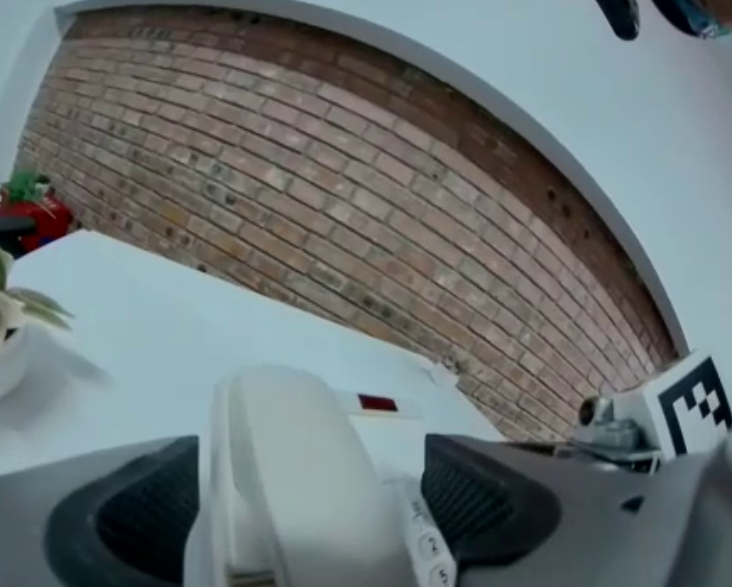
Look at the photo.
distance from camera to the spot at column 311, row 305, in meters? 0.711 meters
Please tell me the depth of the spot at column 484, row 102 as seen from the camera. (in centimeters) 58.2 centimeters
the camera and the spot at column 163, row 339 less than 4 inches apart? no
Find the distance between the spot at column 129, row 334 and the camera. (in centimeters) 15.9 centimeters
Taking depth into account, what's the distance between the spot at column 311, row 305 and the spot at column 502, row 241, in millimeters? 579 millimeters
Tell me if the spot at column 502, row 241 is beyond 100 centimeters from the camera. no
